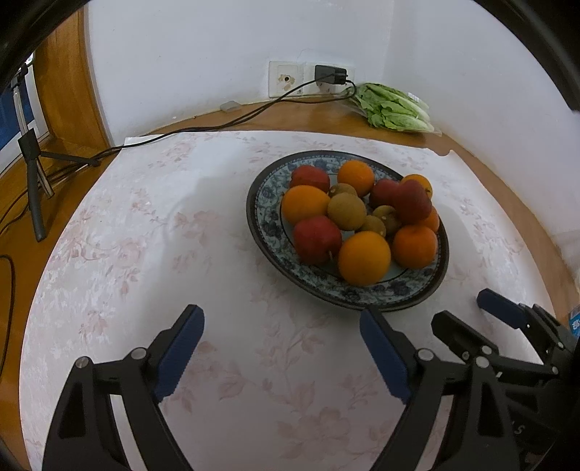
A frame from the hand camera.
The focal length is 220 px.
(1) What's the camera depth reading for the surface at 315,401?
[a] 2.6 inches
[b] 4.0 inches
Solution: b
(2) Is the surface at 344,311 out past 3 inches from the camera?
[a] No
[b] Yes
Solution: b
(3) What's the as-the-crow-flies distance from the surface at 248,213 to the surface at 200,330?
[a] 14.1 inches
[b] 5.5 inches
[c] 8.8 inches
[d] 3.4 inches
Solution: d
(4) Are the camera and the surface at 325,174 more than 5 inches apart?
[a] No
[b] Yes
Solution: b
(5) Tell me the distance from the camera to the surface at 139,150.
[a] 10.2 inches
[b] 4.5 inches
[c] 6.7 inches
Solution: a
